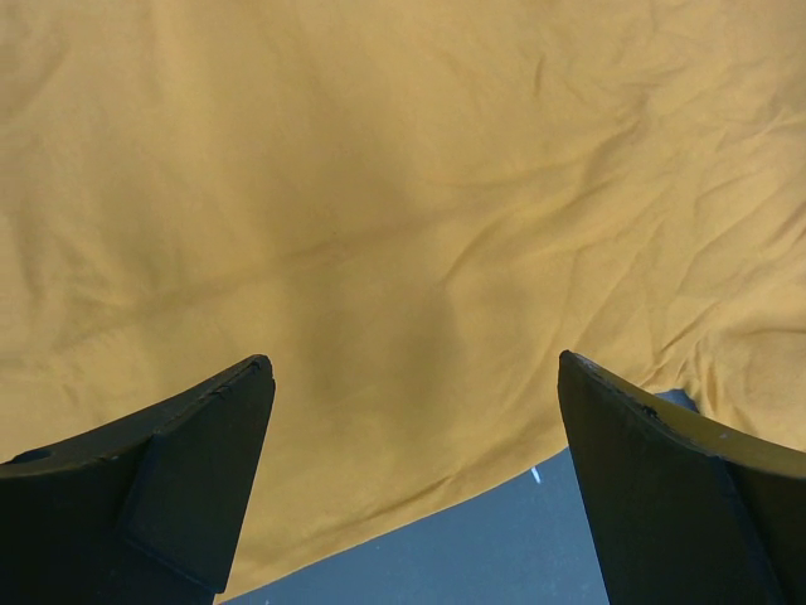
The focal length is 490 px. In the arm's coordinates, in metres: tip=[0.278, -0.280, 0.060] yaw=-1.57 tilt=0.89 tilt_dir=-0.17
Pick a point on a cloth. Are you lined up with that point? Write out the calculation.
Cloth: pixel (407, 201)
Where the gripper would land, going straight down: (392, 353)
Gap right in the picture ≈ 0.005 m
Gap up in the picture ≈ 0.058 m
Picture right, in the arm's axes = (cos(yaw), sin(yaw)) = (cos(-1.57), sin(-1.57)) = (0.001, -1.000)
Picture up, in the arm's axes = (-sin(yaw), cos(yaw)) = (1.000, 0.001)
Move = gap right × picture right + gap up × picture up = 0.005 × (0.001, -1.000) + 0.058 × (1.000, 0.001) = (0.058, -0.005) m
Goal = tip + move = (0.278, -0.280) + (0.058, -0.005) = (0.336, -0.285) m
Distance to move = √(0.058² + (-0.005)²) = 0.058 m
Lined up (within 0.02 m)? 0.058 ≥ 0.02, so no
